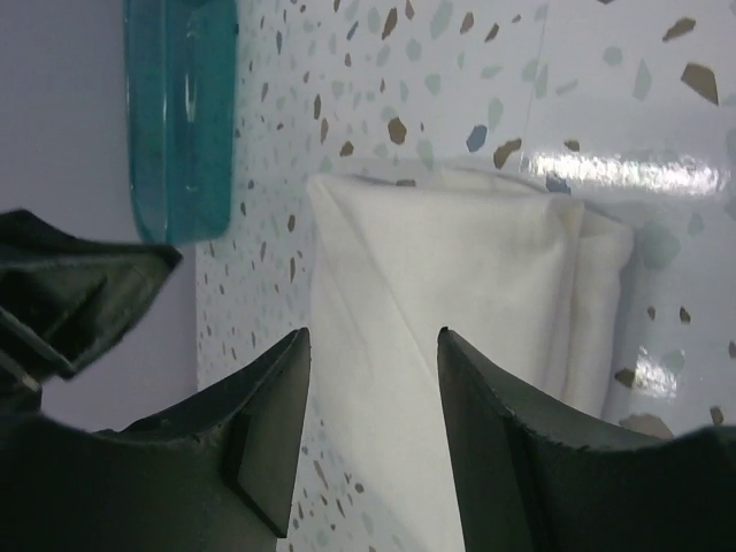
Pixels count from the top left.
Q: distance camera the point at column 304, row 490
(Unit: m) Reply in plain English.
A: The point at column 304, row 490 sits 0.469 m from the camera.
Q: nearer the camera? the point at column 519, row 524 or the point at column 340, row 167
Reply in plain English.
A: Looking at the point at column 519, row 524 and the point at column 340, row 167, the camera sits closer to the point at column 519, row 524.
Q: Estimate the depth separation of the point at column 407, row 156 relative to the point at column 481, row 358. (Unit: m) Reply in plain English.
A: Depth-wise, the point at column 407, row 156 exceeds the point at column 481, row 358 by 0.180 m.
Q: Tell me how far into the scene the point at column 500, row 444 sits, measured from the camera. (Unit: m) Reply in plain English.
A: In this image, the depth of the point at column 500, row 444 is roughly 0.073 m.
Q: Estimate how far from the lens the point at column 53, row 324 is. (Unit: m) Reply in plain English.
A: The camera sees the point at column 53, row 324 at a depth of 0.249 m.
